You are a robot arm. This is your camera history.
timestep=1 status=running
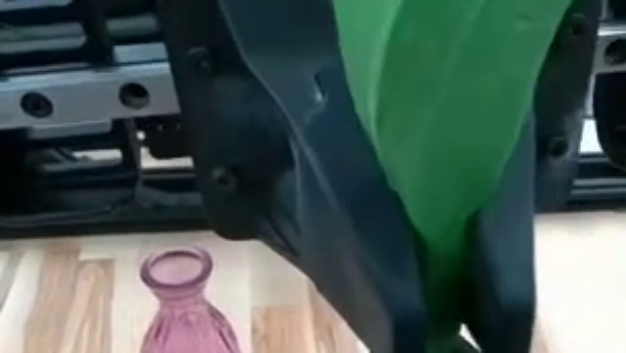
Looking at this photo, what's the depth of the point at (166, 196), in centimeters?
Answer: It's 57.3 centimeters away.
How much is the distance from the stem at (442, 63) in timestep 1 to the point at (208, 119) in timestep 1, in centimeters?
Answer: Estimated: 6.5 centimeters.
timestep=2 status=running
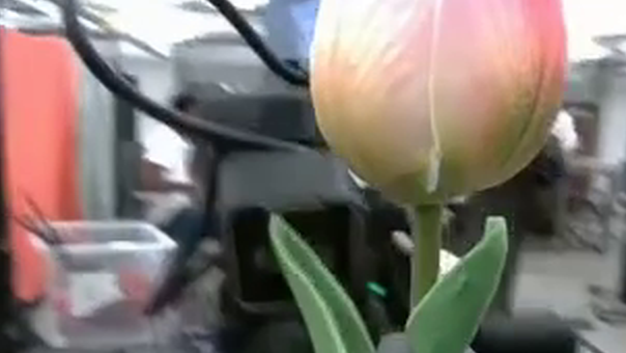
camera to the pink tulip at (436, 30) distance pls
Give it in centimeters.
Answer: That's 9.2 centimeters.
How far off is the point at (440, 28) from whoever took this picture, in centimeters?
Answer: It's about 9.2 centimeters away.
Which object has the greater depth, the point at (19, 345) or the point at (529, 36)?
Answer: The point at (19, 345), it's more distant.
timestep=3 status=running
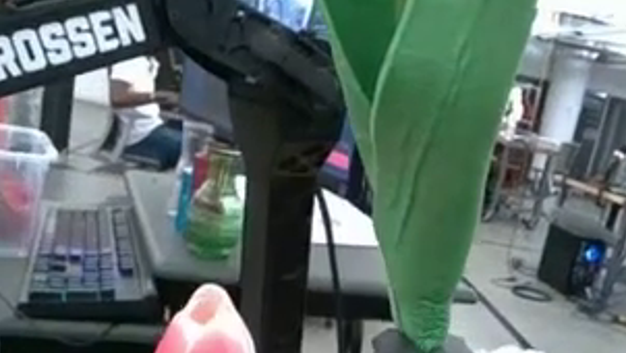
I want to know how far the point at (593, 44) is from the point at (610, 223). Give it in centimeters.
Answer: It comes to 153.4 centimeters.
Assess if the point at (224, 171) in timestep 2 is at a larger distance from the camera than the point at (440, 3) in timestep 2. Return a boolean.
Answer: True
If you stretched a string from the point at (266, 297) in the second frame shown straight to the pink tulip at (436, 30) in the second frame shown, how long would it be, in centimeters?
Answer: Close to 15.6 centimeters.
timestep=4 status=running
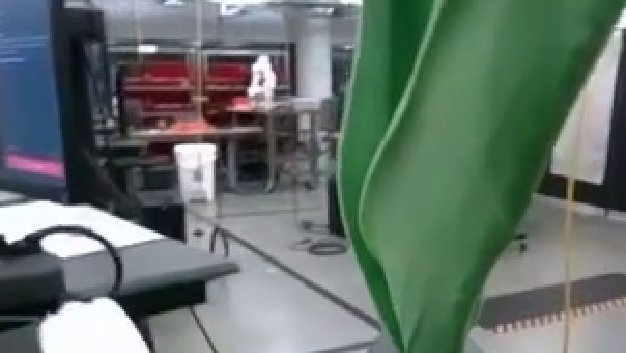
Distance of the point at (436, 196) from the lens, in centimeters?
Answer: Estimated at 8.0 centimeters.
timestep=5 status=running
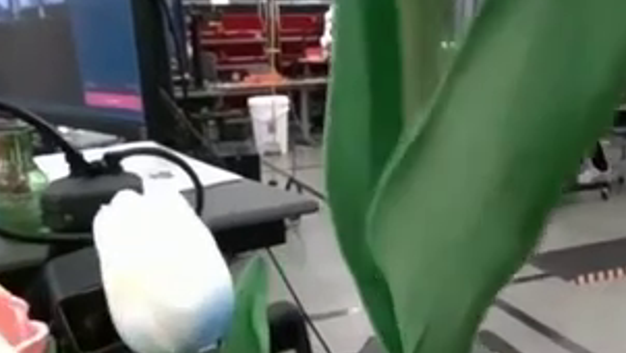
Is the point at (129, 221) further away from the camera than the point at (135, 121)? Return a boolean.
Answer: False
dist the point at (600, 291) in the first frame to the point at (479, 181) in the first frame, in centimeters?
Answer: Just about 47.7 centimeters.
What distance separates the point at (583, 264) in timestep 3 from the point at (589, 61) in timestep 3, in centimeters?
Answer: Close to 182.2 centimeters.
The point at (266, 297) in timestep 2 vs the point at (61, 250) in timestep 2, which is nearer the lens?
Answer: The point at (266, 297) in timestep 2.
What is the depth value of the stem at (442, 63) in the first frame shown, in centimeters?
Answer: 7.5 centimeters.
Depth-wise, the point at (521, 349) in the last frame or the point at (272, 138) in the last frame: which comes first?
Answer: That's the point at (521, 349) in the last frame.
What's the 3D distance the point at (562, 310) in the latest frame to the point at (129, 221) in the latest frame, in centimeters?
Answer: 316.9 centimeters or so.
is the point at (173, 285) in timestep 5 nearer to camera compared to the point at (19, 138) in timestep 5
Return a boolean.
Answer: True
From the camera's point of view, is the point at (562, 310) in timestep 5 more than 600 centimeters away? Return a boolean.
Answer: False
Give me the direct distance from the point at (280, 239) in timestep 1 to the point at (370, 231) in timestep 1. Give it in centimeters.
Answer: ~5.7 centimeters
